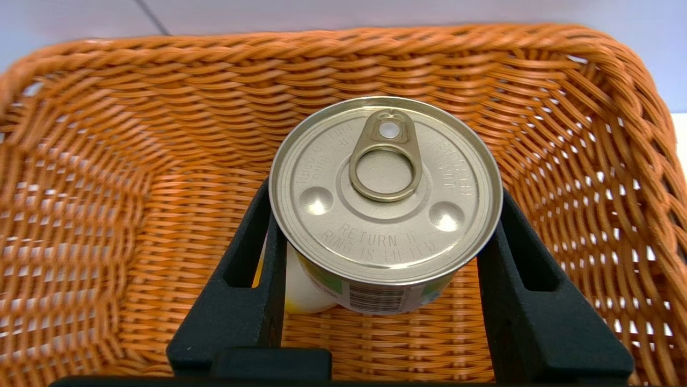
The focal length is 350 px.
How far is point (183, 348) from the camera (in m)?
0.070
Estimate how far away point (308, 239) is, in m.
0.093
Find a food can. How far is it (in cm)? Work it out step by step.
Pixel: (387, 191)
Endpoints: (300, 123), (459, 267)
Span in pixels = sqrt((459 - 300)**2 + (267 - 123)**2) = 215 px
Real span ~ 6.3 cm
Distance = focal length * real span / span in pixels = 350 * 6.3 / 215 = 10.3 cm
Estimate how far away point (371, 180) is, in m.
0.099
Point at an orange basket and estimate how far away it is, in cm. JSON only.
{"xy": [148, 120], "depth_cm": 20.1}
